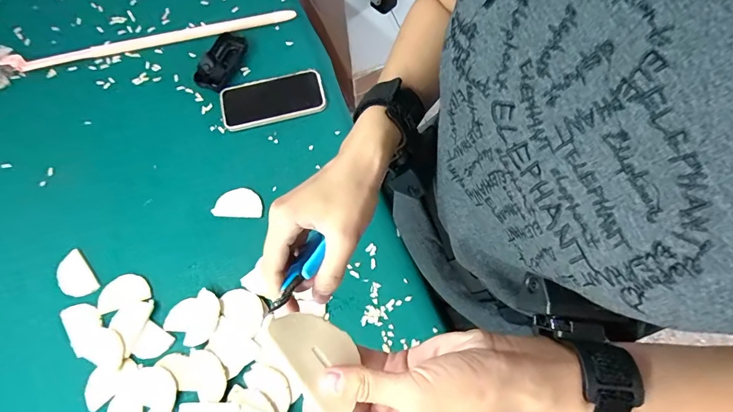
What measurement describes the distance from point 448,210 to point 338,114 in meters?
0.358

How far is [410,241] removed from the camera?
0.408 metres

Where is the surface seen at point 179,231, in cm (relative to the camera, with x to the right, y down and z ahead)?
(-28.0, 3.8, 54.8)

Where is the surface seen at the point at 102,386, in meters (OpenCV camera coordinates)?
(-0.334, 0.229, 0.465)

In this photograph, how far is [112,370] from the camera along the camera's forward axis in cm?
46.7

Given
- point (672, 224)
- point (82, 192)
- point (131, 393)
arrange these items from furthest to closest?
1. point (82, 192)
2. point (131, 393)
3. point (672, 224)

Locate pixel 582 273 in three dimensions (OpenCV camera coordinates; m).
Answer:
(0.109, 0.034, 0.186)

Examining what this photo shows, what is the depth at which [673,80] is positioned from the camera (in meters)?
0.139

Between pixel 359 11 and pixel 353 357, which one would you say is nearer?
pixel 353 357

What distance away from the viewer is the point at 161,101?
60.6 centimetres

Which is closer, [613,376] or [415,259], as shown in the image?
[613,376]

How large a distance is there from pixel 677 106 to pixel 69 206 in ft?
2.356

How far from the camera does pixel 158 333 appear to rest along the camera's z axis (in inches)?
18.98

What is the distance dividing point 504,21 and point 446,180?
0.369 feet

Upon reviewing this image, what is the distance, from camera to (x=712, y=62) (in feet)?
0.422

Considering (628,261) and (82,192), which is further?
(82,192)

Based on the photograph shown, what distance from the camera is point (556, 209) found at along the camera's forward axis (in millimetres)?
186

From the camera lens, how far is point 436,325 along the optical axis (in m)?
0.477

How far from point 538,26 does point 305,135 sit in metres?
0.444

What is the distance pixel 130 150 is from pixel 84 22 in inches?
11.54

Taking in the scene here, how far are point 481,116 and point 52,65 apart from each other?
2.473 feet

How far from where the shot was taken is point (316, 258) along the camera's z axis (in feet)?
0.832

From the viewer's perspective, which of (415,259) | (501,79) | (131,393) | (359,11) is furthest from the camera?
(359,11)
